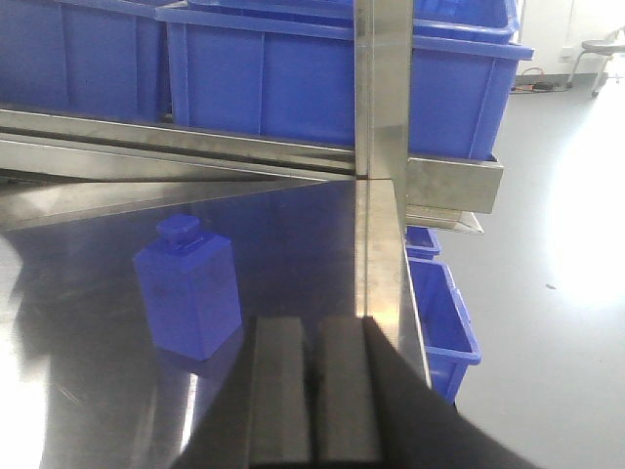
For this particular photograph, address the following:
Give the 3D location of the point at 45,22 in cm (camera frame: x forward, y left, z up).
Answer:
(65.8, 36.4, 26.7)

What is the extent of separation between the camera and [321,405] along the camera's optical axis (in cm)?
8.6

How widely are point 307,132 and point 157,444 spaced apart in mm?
476

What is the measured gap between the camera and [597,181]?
9.748 feet

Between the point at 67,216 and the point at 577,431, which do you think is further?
the point at 577,431

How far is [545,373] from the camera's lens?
61.49 inches

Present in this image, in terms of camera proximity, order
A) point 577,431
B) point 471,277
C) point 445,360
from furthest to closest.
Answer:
point 471,277
point 577,431
point 445,360

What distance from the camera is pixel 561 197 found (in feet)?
9.125

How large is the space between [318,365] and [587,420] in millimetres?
1612

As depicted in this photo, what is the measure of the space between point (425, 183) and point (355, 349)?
57.1 cm

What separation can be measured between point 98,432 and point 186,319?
7.8 centimetres

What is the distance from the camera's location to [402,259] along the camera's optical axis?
0.419 metres

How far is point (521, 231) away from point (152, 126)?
2.208 metres

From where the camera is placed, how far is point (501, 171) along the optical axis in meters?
0.632

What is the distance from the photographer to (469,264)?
216.2 cm

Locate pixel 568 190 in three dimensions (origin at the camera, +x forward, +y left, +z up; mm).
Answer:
(2875, -1512, 171)

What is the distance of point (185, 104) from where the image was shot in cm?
65.4

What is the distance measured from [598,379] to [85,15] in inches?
66.30

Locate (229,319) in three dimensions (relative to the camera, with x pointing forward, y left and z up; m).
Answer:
(0.327, 0.057, -0.068)

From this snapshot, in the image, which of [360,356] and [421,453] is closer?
[421,453]

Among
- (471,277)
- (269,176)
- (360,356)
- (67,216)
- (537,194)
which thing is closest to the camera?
(360,356)

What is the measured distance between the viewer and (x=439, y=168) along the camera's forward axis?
635 millimetres

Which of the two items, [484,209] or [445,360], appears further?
[445,360]
